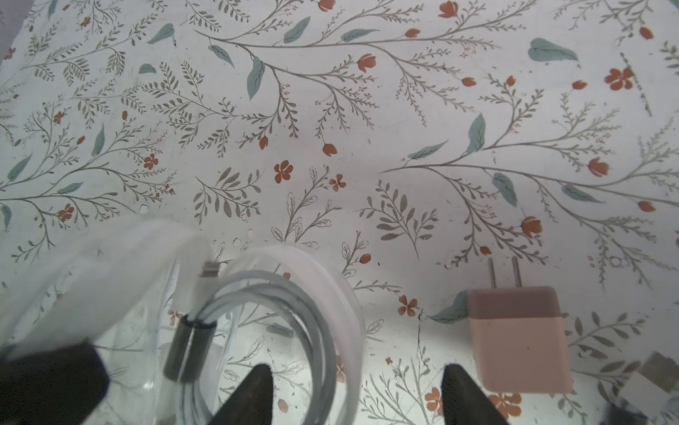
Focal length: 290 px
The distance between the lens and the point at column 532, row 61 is 8 in.
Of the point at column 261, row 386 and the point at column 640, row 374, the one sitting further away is the point at column 640, row 374.
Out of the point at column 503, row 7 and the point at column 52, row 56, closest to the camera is the point at column 503, row 7.
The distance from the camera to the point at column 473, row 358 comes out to 6 in.
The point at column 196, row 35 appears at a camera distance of 12 in.
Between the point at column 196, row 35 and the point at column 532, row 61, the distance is 12 in.
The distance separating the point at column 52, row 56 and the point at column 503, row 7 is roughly 18 in.
